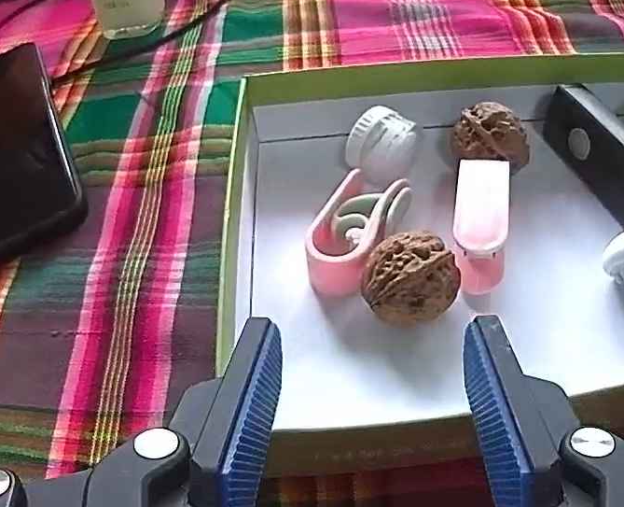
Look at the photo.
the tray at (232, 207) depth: 18.0 centimetres
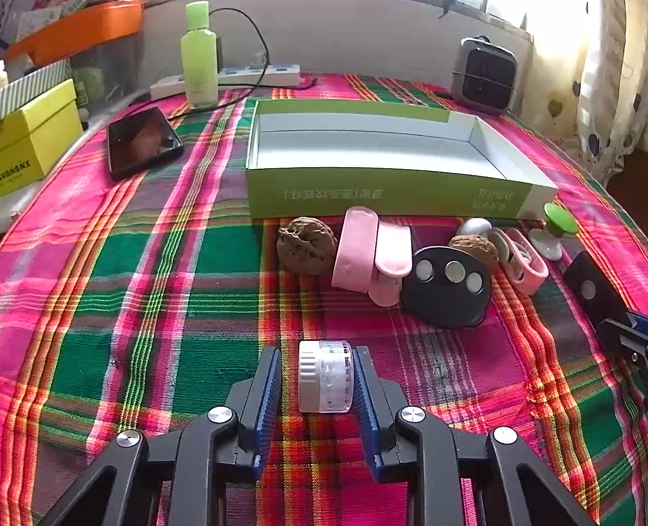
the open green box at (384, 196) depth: 18.7 centimetres
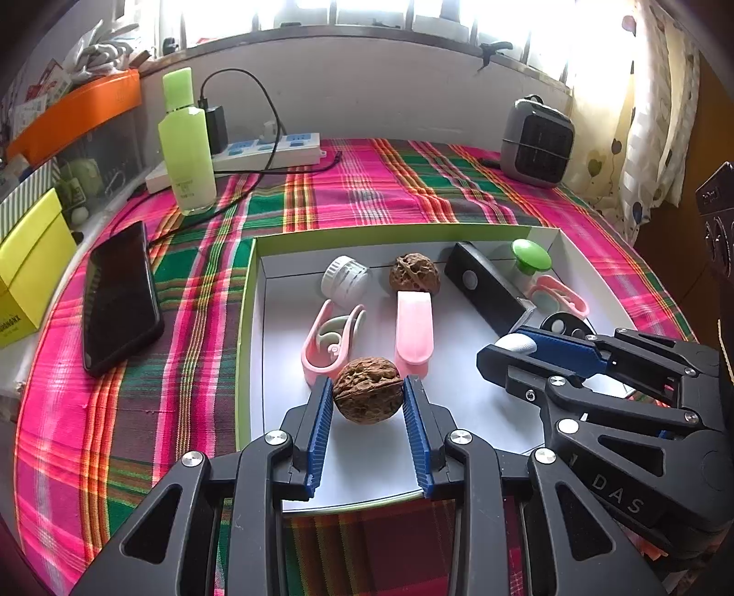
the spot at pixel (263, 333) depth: 15.5 centimetres
